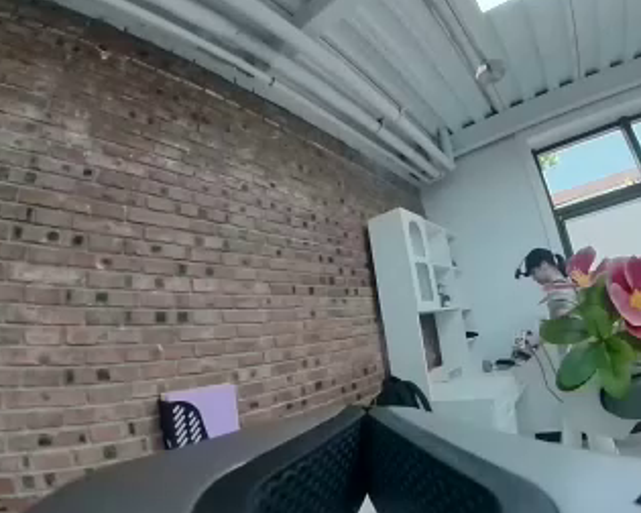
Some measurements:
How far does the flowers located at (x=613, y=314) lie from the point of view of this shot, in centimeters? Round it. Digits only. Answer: 15
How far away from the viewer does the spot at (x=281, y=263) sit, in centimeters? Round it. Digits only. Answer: 148
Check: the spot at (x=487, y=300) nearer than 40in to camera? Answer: no
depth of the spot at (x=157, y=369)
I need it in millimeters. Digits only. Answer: 966
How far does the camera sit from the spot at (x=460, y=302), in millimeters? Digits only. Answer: 2267
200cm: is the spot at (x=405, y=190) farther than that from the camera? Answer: yes
